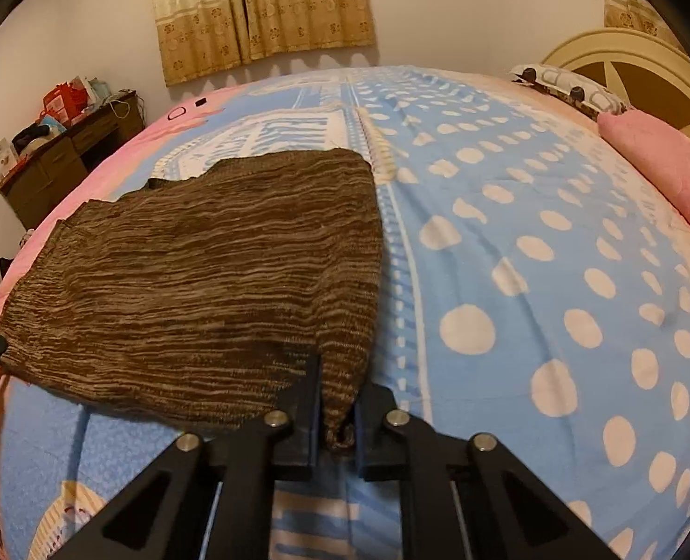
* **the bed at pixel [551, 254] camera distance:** 15.6 cm
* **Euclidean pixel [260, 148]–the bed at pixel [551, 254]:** 31.4 cm
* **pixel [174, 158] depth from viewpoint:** 34.1 cm
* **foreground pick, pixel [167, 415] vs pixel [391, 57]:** pixel [167, 415]
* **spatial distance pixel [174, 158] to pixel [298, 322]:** 37.2 cm
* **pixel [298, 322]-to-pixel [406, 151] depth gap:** 14.2 cm
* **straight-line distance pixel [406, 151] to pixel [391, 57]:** 182.7 cm
